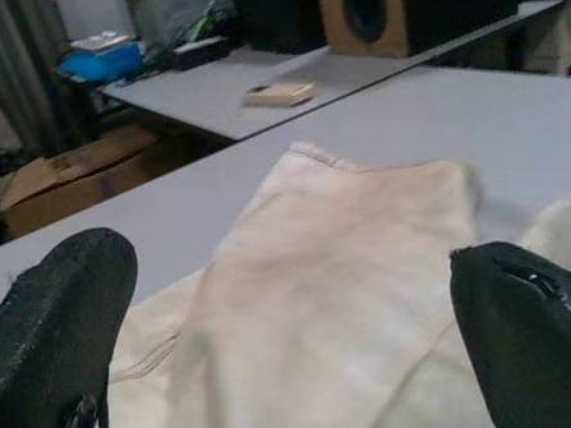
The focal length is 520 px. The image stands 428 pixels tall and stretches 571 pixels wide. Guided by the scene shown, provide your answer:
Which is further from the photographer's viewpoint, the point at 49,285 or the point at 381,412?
the point at 381,412

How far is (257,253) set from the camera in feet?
1.080

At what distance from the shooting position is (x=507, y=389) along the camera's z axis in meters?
0.084

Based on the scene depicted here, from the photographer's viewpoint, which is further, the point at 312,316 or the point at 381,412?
the point at 312,316

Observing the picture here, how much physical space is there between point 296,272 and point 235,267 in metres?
0.040

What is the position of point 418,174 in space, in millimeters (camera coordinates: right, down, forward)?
(100, -29, 398)

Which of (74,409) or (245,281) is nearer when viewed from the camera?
(74,409)

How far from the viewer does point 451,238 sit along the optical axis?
0.306 metres

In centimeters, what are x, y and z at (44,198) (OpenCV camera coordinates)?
(-54.6, -3.4, 113.6)

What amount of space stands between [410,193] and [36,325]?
0.338 metres

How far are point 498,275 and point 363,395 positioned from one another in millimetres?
139

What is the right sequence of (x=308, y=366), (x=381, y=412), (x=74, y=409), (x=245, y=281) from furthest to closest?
(x=245, y=281) → (x=308, y=366) → (x=381, y=412) → (x=74, y=409)

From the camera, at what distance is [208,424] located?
0.220 meters

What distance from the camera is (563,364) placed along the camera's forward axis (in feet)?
0.231

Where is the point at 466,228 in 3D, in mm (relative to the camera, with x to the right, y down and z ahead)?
(106, 9, 312)

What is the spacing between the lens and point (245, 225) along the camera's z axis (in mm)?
375

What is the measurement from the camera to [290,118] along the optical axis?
0.729 meters

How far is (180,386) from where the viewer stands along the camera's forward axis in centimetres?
25.8

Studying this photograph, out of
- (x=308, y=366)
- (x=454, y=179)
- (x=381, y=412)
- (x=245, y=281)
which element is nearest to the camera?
(x=381, y=412)

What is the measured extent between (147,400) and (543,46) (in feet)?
3.355

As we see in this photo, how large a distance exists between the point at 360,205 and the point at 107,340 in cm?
31.7

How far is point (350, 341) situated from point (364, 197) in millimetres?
175

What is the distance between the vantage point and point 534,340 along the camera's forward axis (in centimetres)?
7.6
